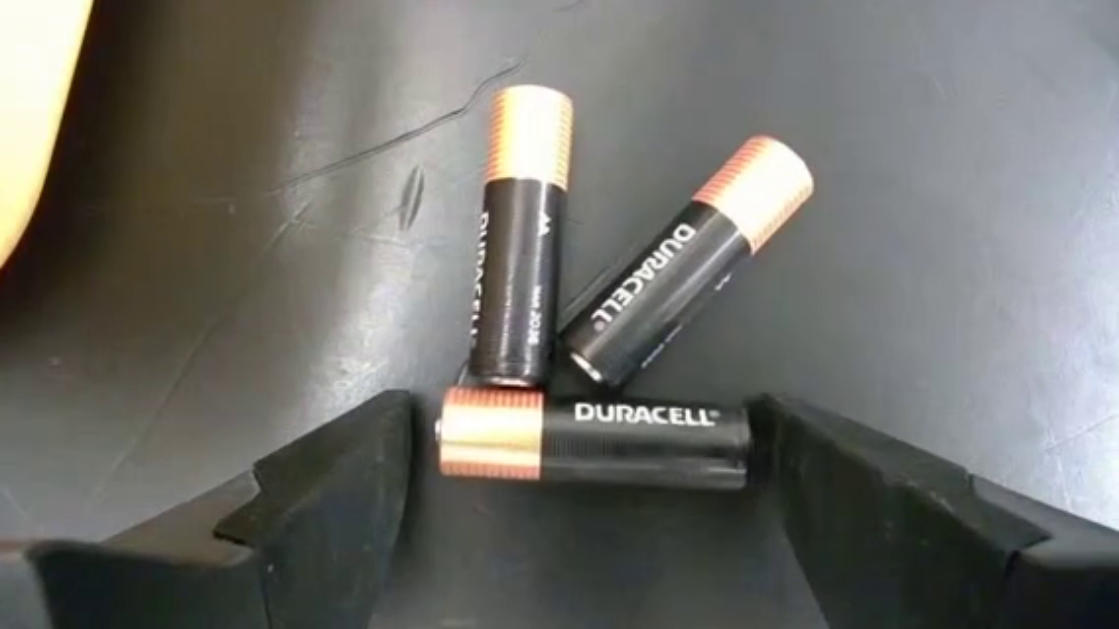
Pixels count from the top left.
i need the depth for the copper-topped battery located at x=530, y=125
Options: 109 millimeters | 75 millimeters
109 millimeters
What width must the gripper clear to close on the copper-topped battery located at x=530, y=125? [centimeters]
1.4 centimeters
